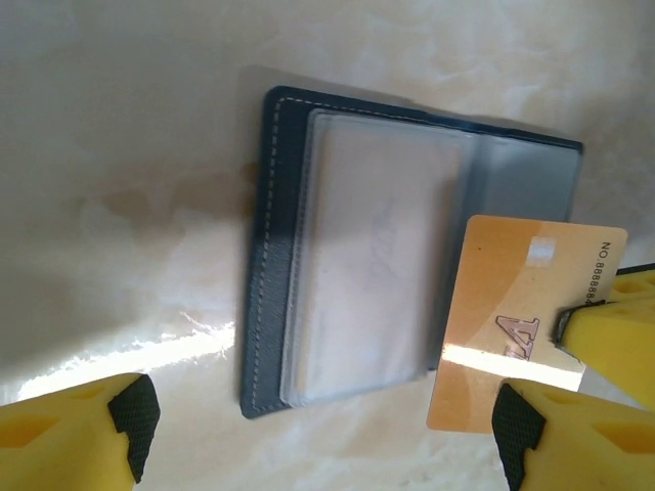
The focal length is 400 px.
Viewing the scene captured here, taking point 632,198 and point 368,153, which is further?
point 632,198

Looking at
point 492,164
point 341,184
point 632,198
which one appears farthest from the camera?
point 632,198

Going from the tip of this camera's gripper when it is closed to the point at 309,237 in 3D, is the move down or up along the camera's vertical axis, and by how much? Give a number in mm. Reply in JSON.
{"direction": "up", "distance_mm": 38}

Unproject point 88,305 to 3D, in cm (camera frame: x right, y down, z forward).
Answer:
(-6.1, 1.5, 10.5)

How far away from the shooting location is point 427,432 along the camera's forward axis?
19.1 cm

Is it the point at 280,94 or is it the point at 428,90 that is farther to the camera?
the point at 428,90

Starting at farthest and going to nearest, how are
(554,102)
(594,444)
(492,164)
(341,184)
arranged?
(554,102) → (492,164) → (341,184) → (594,444)

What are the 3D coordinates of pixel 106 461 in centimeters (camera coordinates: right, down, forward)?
(-4.0, 4.0, 7.5)

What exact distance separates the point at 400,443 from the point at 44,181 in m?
0.172

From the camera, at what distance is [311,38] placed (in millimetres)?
114

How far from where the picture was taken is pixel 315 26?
0.372ft

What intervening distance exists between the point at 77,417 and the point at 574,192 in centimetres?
21.2

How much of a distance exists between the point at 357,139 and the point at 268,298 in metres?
0.055

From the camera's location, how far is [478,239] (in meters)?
0.133

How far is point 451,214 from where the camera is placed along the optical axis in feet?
0.478

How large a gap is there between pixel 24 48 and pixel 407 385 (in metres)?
0.170

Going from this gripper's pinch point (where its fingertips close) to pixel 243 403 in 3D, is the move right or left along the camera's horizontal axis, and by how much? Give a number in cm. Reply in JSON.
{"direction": "left", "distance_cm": 2.6}

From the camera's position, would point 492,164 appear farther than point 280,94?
Yes

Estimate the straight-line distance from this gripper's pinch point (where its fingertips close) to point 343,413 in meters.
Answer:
0.075

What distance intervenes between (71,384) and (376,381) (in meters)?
0.098

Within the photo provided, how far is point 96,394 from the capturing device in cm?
8.0

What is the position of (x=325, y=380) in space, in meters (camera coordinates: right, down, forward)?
(0.002, 0.045, 0.138)

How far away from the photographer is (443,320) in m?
0.160

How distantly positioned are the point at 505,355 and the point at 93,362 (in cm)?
13.4

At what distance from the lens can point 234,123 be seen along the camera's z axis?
0.361ft

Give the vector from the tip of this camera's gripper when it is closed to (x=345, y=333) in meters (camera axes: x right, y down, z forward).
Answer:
(0.008, -0.005, 0.043)

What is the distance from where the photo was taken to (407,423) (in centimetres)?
18.3
